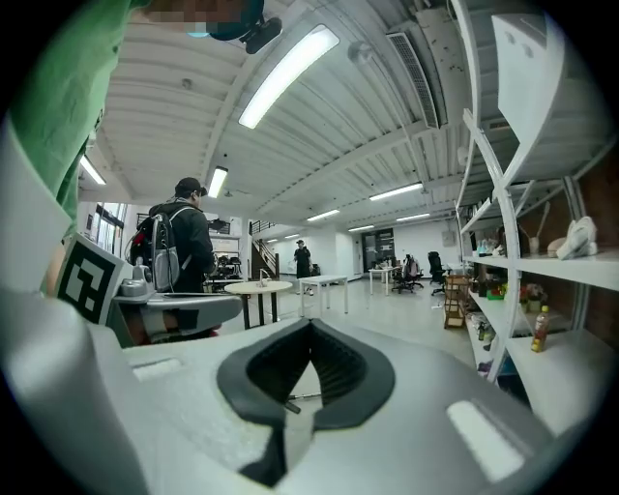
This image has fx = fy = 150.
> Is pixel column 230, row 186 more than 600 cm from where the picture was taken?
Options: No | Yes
No
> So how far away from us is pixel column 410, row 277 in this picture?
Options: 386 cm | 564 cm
386 cm
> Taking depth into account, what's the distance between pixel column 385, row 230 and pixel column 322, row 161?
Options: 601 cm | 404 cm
404 cm
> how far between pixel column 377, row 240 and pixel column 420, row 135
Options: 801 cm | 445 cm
445 cm
